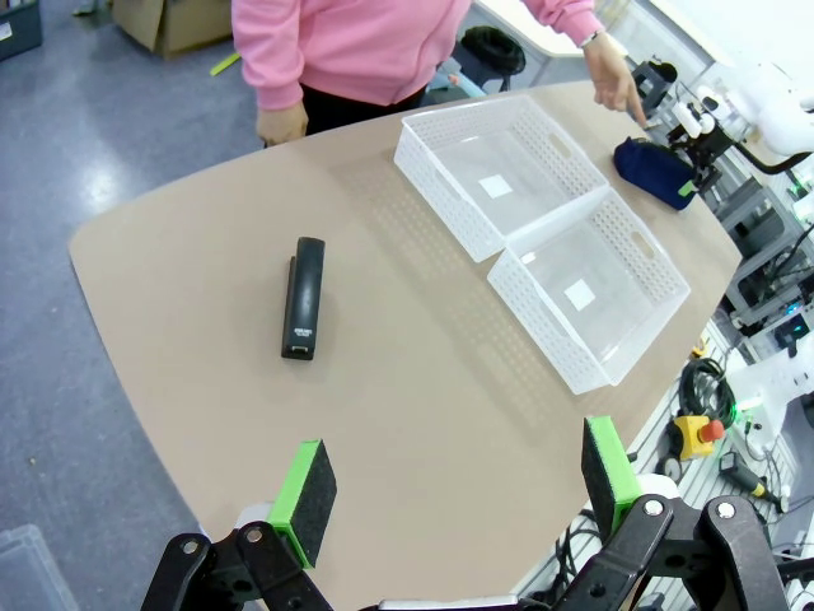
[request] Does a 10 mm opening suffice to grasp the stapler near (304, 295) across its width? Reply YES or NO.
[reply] NO
